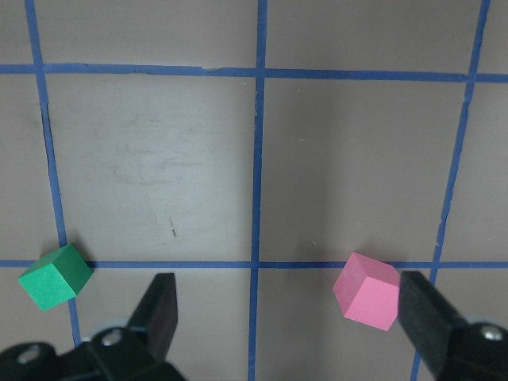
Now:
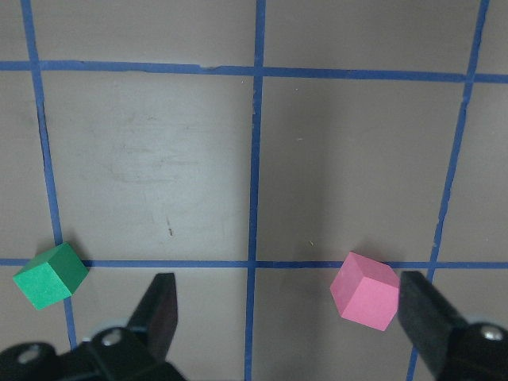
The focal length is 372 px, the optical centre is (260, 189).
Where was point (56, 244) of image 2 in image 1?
[61, 246]
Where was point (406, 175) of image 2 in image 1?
[408, 175]
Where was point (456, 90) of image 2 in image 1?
[458, 90]
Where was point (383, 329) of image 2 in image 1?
[386, 328]
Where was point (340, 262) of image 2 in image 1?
[343, 262]
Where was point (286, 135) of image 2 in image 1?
[288, 136]
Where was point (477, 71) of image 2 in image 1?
[478, 71]
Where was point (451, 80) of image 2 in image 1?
[452, 80]
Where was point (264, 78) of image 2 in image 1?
[266, 79]
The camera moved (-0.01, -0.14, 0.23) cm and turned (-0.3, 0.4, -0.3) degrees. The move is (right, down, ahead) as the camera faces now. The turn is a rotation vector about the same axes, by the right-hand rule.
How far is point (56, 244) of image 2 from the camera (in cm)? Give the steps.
In image 1: (61, 246)
Lens distortion: small
Corrected for the turn = (61, 246) rotated by (0.3, -0.4, 0.3) degrees = (58, 243)
Disparity in x = 58 − 56 = 2 px, too small to triangulate
Depth by eye ≈ 45.9 cm
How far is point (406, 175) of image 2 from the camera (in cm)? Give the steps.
In image 1: (408, 175)
Lens distortion: small
Corrected for the turn = (408, 175) rotated by (0.3, -0.4, 0.3) degrees = (405, 174)
Disparity in x = 405 − 406 = -1 px, too small to triangulate
Depth by eye ≈ 45.1 cm
